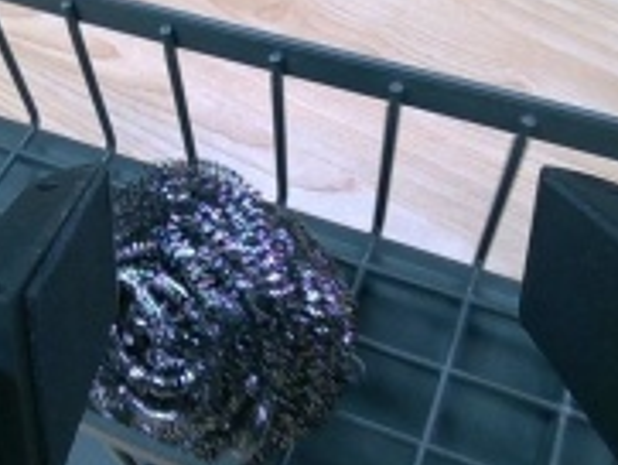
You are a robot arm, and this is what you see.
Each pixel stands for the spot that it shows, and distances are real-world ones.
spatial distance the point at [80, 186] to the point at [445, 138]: 203 mm
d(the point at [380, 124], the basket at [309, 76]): 121 mm
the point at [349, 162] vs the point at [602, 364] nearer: the point at [602, 364]
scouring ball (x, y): [223, 306]
